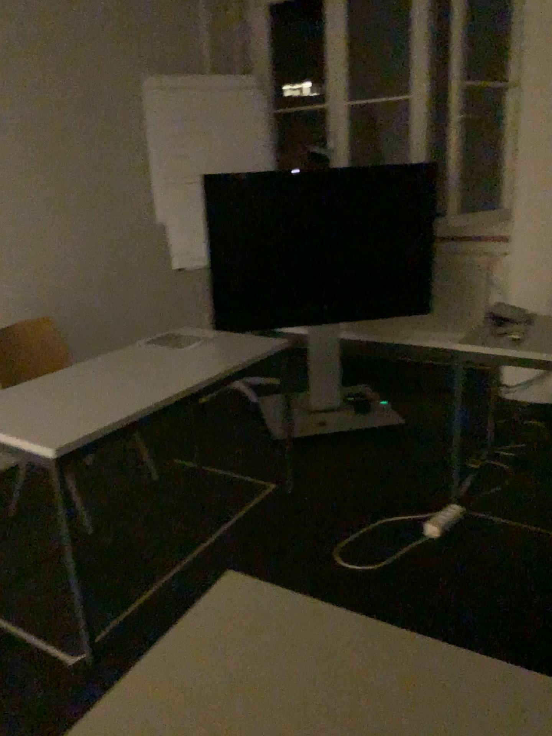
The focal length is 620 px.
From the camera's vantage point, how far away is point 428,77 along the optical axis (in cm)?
377

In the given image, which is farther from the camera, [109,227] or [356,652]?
[109,227]

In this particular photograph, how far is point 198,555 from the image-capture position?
2408mm

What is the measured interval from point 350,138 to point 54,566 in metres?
3.36

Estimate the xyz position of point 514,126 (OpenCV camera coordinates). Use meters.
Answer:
(1.45, -1.41, 3.72)

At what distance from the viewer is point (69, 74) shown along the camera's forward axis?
3.28 metres

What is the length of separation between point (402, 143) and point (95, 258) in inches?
83.5

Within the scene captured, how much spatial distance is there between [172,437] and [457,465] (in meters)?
1.53

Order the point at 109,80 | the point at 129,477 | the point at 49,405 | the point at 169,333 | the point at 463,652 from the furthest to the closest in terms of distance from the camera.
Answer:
the point at 109,80 → the point at 129,477 → the point at 169,333 → the point at 49,405 → the point at 463,652

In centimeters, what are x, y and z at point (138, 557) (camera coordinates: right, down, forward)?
(-53, 77, 241)

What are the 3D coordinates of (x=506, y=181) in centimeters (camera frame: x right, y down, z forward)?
(145, -112, 385)

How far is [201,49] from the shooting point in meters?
4.18

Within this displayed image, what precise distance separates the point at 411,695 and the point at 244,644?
0.26 metres

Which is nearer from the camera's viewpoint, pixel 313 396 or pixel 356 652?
pixel 356 652

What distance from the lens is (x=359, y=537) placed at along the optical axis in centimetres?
244

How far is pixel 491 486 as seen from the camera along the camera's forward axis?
9.14 ft

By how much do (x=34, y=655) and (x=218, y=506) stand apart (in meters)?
0.99

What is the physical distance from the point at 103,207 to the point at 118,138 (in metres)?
0.42

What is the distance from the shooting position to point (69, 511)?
8.99 ft

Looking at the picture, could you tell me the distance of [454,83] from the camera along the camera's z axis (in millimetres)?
3709

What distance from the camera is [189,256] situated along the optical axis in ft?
12.0

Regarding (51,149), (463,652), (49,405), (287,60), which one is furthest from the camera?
(287,60)

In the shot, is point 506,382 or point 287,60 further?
point 287,60
